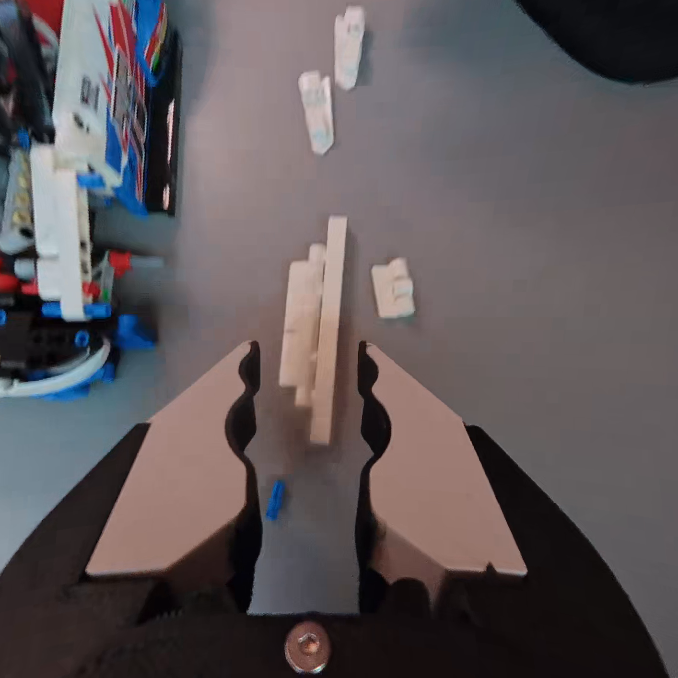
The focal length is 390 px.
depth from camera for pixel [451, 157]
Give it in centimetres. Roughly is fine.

20

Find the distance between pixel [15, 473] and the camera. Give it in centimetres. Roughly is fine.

15

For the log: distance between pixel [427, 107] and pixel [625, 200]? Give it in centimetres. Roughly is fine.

10

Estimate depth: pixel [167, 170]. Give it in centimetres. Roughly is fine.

18

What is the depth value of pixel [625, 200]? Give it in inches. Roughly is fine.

8

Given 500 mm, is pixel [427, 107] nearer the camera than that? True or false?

true

